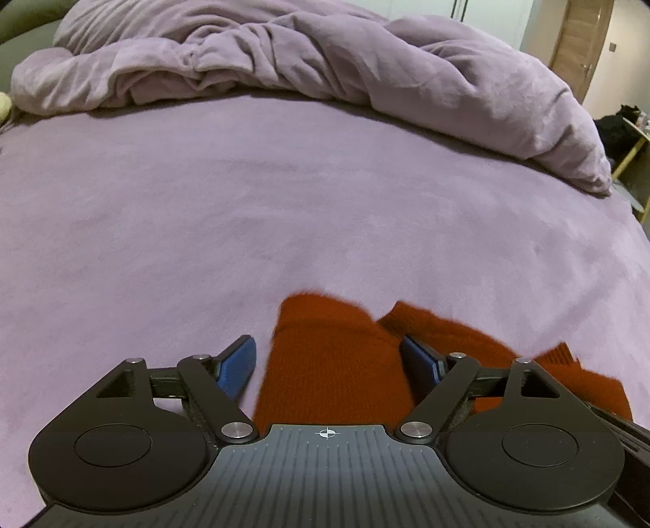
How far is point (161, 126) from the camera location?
333 millimetres

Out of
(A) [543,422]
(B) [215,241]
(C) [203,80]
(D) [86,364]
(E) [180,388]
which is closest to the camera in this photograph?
(A) [543,422]

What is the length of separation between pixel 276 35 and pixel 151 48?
0.702 feet

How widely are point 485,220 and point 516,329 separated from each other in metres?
0.118

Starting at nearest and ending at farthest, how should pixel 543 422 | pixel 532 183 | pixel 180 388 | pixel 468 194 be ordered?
pixel 543 422, pixel 180 388, pixel 468 194, pixel 532 183

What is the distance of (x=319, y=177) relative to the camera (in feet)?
0.885

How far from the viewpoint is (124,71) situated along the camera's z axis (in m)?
0.328

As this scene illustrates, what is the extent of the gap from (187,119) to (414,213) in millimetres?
326

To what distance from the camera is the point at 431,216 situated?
248 millimetres

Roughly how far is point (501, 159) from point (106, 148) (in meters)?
0.539

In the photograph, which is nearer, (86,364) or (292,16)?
(86,364)

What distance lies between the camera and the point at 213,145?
0.300 metres

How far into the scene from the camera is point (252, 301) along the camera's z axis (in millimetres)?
175

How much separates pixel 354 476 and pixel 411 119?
42.0 cm

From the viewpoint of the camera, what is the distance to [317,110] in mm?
386

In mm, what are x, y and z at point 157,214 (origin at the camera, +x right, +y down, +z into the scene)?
(-138, -45, 220)

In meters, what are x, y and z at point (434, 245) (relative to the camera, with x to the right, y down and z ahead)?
(0.085, -0.019, 0.224)

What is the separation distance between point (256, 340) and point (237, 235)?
8.5cm

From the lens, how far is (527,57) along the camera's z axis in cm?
29.7

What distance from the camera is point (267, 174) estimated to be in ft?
0.872

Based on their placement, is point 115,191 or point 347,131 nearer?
point 115,191

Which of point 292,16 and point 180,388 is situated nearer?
point 180,388

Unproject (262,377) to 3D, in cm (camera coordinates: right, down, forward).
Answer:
(-3.0, 5.2, 13.7)
